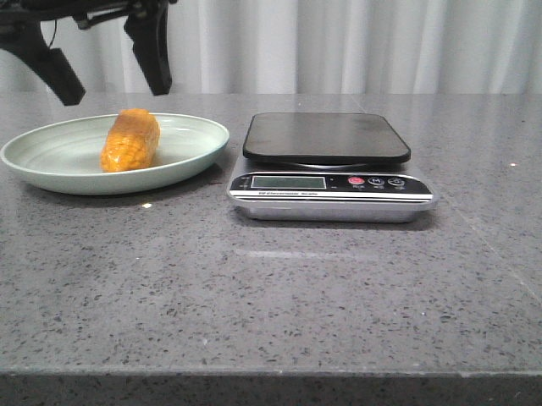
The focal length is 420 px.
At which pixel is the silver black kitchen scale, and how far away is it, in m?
(314, 162), 0.323 m
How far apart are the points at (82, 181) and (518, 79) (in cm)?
77.1
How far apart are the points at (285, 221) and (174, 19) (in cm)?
65.1
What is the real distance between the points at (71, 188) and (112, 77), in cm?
60.4
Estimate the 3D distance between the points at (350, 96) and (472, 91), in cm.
25.5
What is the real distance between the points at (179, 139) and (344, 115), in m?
0.399
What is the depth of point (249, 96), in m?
0.836
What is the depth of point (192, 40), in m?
0.789
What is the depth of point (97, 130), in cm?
46.6
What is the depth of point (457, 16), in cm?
78.9
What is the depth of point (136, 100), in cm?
76.9
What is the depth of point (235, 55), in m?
0.801
